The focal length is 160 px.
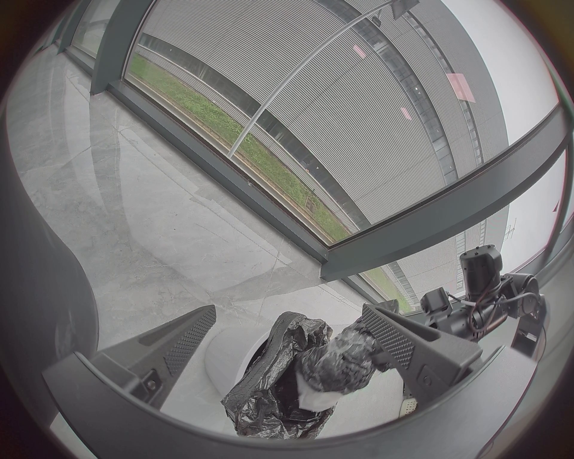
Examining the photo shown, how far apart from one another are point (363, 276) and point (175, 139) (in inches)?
48.96

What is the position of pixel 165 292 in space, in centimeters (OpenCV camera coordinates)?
(-30.1, 15.3, 30.7)

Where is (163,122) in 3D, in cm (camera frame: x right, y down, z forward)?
(-47.8, -41.9, 41.6)

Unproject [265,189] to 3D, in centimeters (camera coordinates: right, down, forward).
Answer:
(-9.2, -17.4, 63.3)

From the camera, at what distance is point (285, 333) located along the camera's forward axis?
204 mm

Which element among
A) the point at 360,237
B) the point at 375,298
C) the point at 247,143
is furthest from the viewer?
the point at 375,298

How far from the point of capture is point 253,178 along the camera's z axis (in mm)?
610

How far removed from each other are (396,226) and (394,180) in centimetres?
18.8

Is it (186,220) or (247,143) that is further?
(247,143)

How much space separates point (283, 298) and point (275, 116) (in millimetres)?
643

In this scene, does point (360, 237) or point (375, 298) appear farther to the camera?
point (375, 298)

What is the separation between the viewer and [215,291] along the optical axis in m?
0.398

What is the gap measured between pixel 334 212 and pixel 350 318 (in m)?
0.611

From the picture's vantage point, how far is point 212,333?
0.344m

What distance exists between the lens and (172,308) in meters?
0.303

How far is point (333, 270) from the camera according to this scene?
699 mm

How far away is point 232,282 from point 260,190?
380 millimetres

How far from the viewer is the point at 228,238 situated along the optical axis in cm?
49.8

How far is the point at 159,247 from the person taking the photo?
0.338 meters

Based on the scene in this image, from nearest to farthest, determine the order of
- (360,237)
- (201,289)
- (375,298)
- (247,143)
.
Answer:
(201,289)
(247,143)
(360,237)
(375,298)

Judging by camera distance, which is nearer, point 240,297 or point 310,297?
point 240,297

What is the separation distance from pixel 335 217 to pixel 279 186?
0.290 m

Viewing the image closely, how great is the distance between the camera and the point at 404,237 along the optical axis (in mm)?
508
